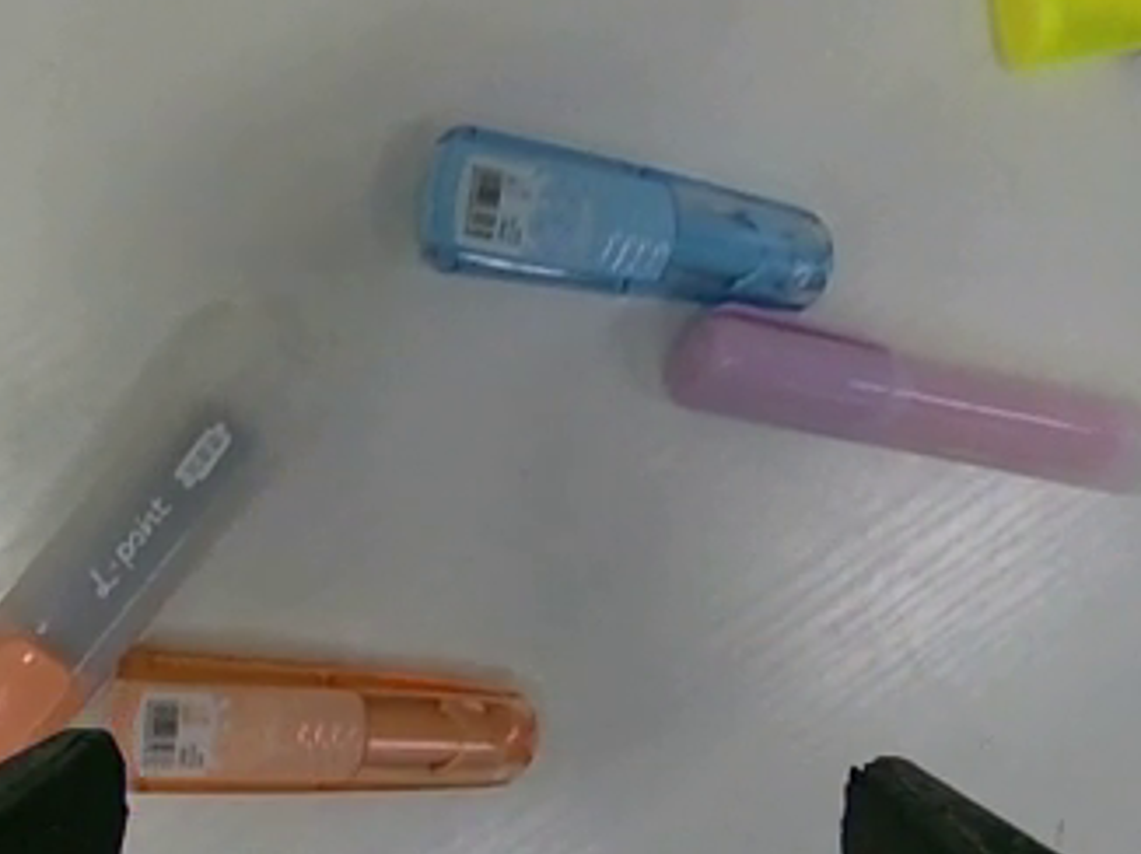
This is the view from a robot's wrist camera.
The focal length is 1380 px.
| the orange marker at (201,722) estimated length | 3.3 inches |
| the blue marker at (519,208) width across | 0.9 inches |
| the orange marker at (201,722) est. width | 0.9 inches |
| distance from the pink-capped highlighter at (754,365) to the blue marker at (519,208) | 2.2 inches |
